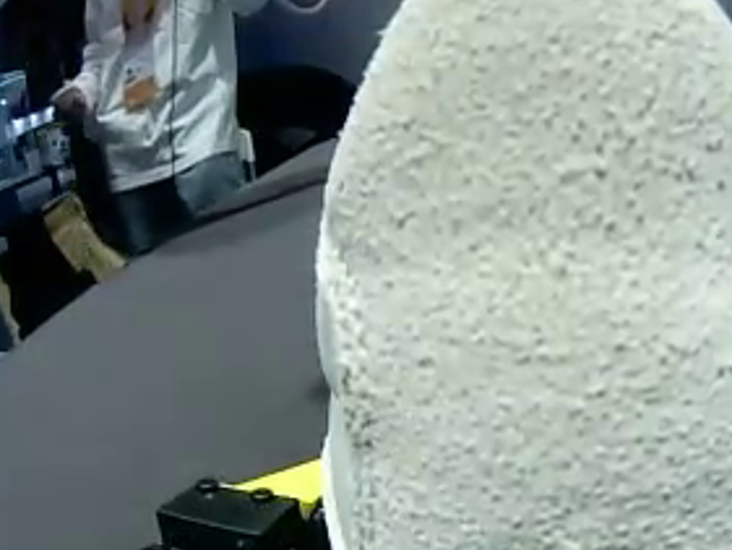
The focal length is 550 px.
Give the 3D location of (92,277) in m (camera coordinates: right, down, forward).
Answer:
(-1.013, 0.016, 1.833)

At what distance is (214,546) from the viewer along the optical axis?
0.078 metres

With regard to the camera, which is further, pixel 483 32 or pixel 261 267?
pixel 261 267

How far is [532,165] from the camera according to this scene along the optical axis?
0.055 m

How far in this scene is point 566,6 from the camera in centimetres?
5.4

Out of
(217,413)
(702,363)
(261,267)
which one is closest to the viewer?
(702,363)

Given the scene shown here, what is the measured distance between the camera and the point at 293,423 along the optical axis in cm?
20.8

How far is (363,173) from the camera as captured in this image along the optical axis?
0.213ft

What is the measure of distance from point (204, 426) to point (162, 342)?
102 mm

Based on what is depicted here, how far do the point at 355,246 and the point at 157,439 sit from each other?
18.8 cm

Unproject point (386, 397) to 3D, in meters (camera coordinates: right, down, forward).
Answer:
(0.002, 0.014, 0.062)

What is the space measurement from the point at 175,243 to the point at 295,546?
18.09 inches

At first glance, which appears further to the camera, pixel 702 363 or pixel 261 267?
pixel 261 267

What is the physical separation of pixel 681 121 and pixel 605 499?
0.042 meters

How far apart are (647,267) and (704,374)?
0.044 feet

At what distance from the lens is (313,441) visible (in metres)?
0.195

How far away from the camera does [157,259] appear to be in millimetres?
469

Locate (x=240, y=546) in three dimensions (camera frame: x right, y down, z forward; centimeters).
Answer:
(-2.2, 4.0, 7.6)

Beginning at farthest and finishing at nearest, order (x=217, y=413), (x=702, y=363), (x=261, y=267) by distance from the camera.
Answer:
(x=261, y=267) > (x=217, y=413) > (x=702, y=363)

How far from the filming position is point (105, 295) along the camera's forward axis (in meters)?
0.405

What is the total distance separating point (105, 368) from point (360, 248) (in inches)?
10.72

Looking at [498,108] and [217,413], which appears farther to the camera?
[217,413]

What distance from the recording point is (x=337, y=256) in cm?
6.7
